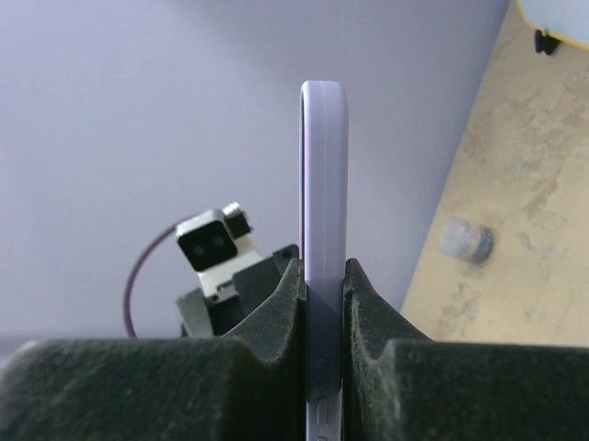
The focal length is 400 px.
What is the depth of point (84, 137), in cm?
70.6
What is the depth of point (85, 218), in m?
0.723
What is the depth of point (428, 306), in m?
0.685
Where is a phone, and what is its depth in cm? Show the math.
Position in the image: (324, 98)
Edge pixels: (303, 260), (344, 260)
Size in the image = 344 - 303 = 41 px
Real size ≈ 1.1 cm
Distance = focal length × real size / size in the image = 400 × 1.1 / 41 = 10.7 cm
